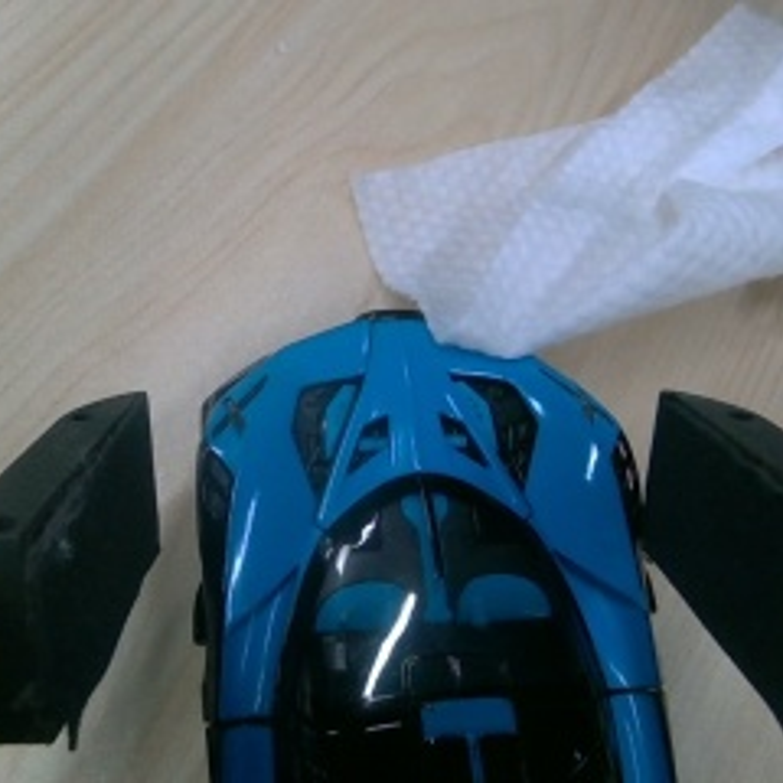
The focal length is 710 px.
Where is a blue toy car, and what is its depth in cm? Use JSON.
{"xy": [422, 601], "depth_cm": 9.5}
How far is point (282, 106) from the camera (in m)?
0.15
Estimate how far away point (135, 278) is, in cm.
13.5
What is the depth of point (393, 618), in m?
0.09
